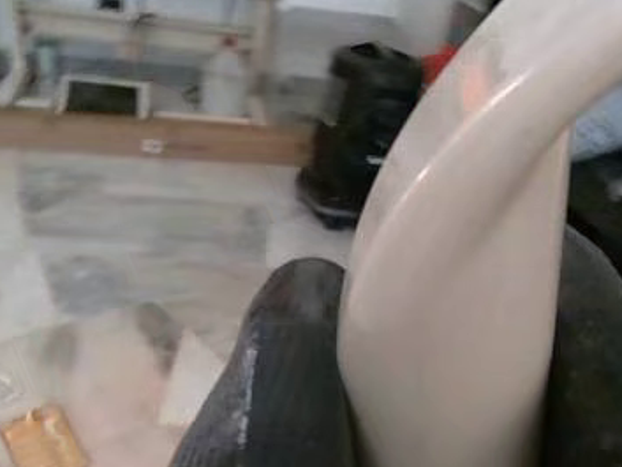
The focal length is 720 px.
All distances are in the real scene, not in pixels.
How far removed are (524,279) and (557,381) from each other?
1.1cm

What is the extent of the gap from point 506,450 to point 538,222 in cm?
2.1

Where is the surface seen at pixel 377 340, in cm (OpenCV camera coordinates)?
(0.6, 0.9, 6.1)

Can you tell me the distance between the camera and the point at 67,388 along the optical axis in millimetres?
1151

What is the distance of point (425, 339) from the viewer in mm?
59

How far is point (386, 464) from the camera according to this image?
6.6 centimetres

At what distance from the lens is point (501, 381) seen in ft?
0.20

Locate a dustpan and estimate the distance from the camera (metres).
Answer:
[485,238], 0.057 metres

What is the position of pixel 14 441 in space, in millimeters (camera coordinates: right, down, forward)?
(-428, 301, 1030)

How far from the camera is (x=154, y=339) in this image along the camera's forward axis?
1288mm

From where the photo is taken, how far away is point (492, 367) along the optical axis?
2.34 inches

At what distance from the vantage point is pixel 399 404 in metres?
0.06

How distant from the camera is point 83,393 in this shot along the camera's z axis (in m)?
1.14
